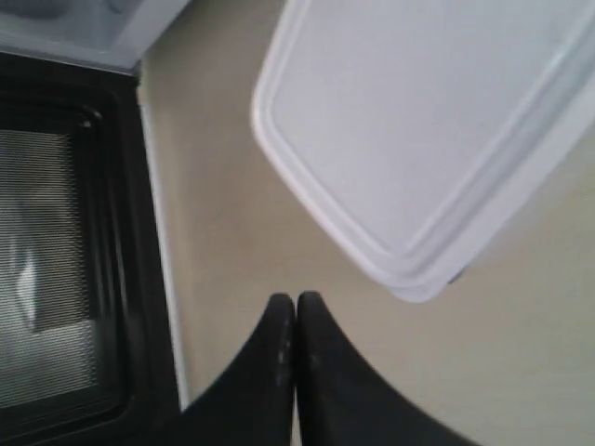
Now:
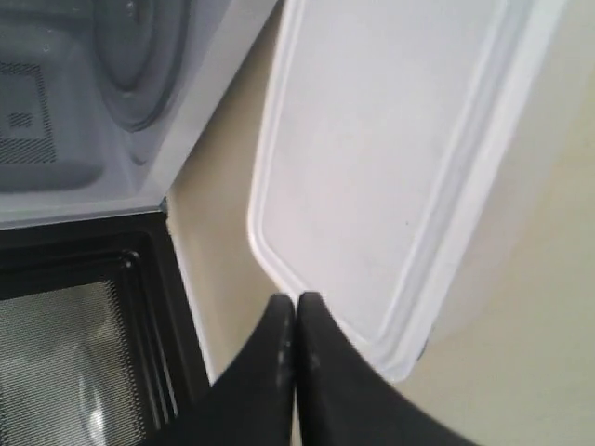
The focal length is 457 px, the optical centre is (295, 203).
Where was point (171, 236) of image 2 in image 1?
[140, 106]
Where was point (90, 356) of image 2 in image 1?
[32, 215]
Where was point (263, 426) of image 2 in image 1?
on the gripper
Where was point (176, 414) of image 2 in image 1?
[121, 292]
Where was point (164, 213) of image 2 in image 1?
[135, 78]
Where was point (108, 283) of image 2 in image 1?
[62, 138]
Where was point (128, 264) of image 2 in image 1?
[87, 123]
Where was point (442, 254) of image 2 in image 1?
[524, 170]
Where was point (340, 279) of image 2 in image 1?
[366, 181]
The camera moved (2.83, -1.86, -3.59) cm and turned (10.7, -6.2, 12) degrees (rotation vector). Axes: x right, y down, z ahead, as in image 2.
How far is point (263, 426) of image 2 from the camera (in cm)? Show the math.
Same point in image 1: it moves with the camera, so can't triangulate
Depth ≈ 6.3 cm
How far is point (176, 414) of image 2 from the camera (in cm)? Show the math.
Same point in image 1: (121, 292)
Lens distortion: small
With the camera's turn undone = (121, 292) rotated by (-10.7, 6.2, -12) degrees = (198, 411)
Shift in x = 198 − 176 = 22 px
Pixels from centre = 198 − 295 = -97 px
Depth = (focal length × move right − pixels from centre × move ahead) ÷ shift = (457 × 2.83 − (-97) × (-3.59)) ÷ 22 = (1293.31 − 348.23) ÷ 22 = 945.08 ÷ 22 = 43.0 cm
